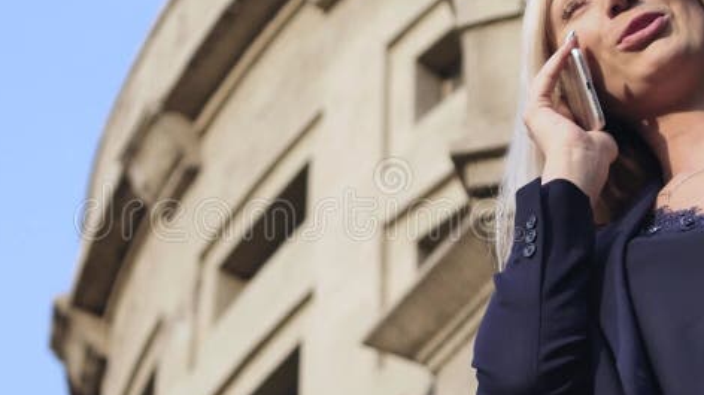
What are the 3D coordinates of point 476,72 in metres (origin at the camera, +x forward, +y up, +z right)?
(9.69, 0.54, 0.53)

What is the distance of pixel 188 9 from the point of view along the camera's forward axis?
888 inches

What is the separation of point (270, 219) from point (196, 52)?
2.22 meters

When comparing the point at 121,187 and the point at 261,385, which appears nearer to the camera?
the point at 261,385

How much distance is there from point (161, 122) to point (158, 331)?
2174mm

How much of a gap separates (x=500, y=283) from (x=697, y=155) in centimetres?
58

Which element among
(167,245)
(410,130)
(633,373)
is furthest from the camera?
(167,245)

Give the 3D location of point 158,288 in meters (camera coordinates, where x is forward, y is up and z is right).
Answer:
(23.49, -0.95, -2.01)

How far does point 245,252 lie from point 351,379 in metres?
3.72

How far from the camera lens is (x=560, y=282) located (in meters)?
4.57

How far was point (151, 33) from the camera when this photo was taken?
23.5 meters

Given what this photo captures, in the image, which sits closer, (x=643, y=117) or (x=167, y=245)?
(x=643, y=117)

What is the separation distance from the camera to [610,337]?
4.48 metres

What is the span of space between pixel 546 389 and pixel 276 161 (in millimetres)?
16461

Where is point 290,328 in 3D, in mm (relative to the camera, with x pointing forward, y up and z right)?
(19586, -1137, -536)

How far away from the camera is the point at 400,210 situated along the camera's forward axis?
18498mm

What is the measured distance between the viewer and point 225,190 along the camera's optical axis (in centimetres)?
2196

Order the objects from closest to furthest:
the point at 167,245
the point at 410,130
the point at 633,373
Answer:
the point at 633,373, the point at 410,130, the point at 167,245

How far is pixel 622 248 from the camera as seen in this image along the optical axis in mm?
4612

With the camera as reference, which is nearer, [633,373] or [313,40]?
[633,373]

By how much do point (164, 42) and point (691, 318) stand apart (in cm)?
1895

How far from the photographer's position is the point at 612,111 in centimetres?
507

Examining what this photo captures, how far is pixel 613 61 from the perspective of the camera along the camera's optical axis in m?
5.01
